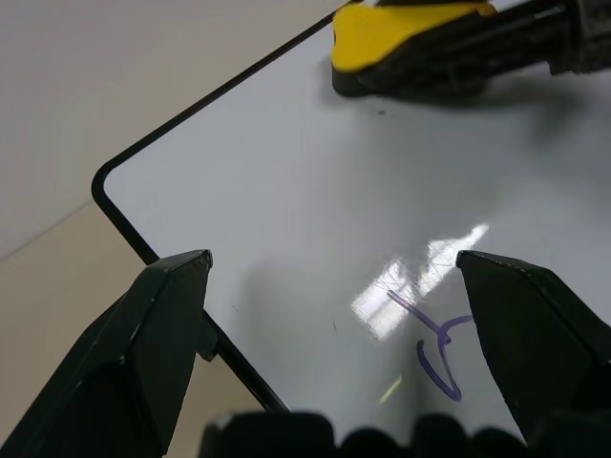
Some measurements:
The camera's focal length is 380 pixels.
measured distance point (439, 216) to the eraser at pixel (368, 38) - 8.1 cm
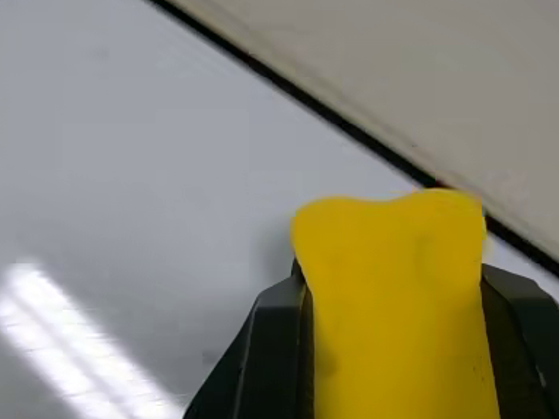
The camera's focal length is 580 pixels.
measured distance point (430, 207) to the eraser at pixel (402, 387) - 3.4 cm
